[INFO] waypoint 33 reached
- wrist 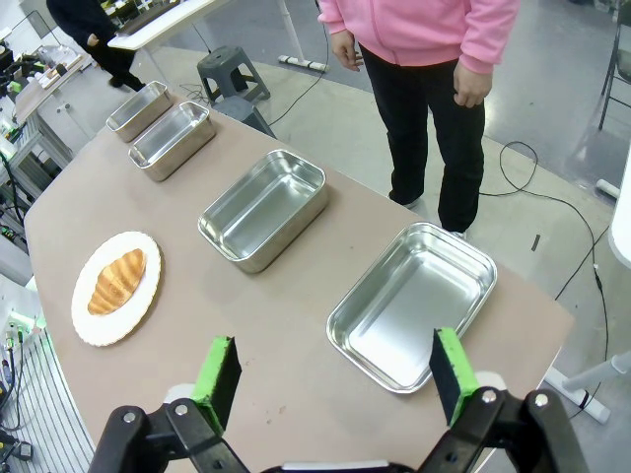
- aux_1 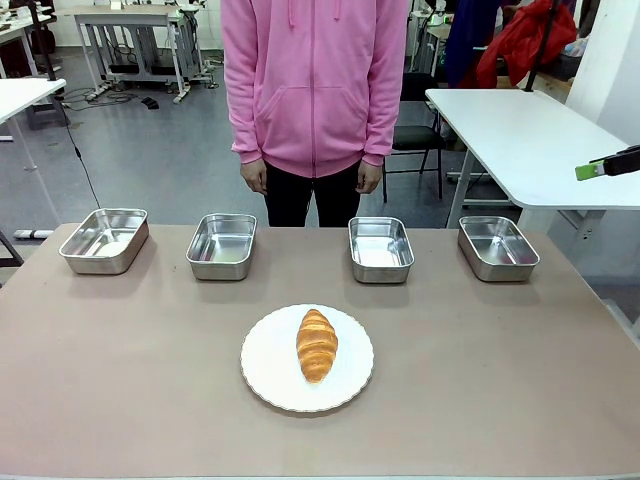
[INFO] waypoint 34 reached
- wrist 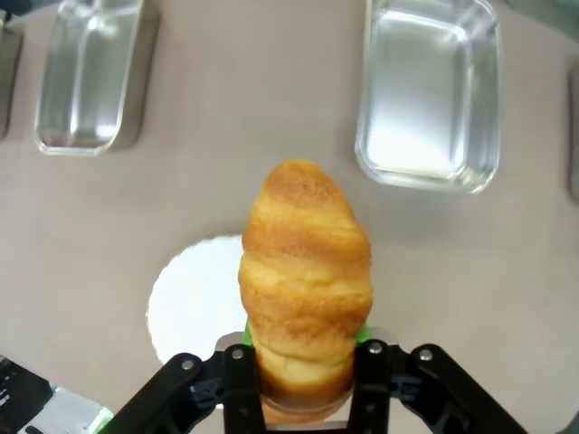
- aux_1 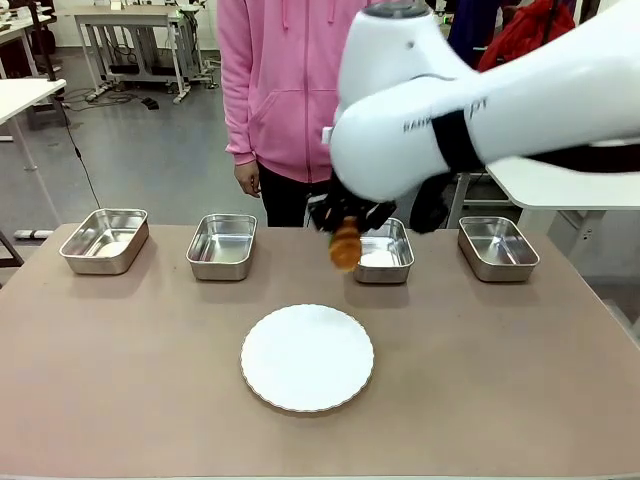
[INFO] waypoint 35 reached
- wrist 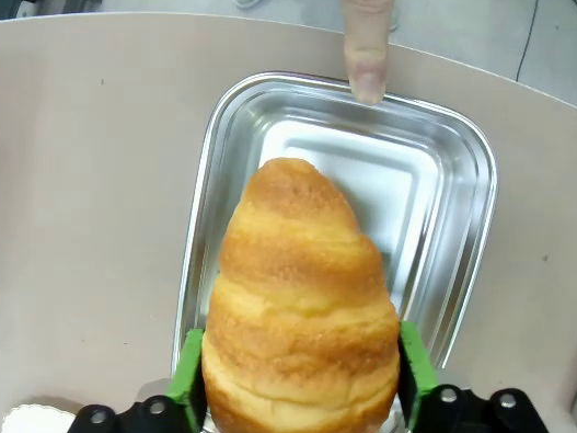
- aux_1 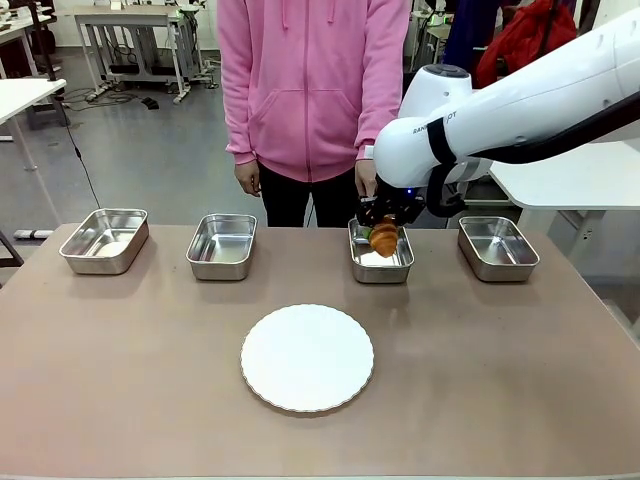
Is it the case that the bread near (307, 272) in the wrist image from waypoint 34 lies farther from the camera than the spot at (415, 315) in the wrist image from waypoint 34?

No.

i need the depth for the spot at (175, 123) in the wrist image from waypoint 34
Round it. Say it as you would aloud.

Thirty-one centimetres.

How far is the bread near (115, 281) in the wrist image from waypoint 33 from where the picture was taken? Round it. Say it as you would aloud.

Fifty-three centimetres.

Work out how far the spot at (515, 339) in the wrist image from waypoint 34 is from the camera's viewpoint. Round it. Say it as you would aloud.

Thirty-two centimetres.

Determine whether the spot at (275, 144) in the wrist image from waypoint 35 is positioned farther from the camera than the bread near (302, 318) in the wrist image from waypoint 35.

Yes.

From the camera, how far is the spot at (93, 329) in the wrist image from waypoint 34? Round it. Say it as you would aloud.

Thirty-seven centimetres.

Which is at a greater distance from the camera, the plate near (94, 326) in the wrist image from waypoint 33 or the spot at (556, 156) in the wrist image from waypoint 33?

The spot at (556, 156) in the wrist image from waypoint 33.

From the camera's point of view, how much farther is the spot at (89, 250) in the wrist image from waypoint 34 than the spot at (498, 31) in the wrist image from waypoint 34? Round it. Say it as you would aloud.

Thirteen centimetres.

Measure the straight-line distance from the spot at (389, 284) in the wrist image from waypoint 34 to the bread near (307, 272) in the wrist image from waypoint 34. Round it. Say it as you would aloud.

Twenty-five centimetres.

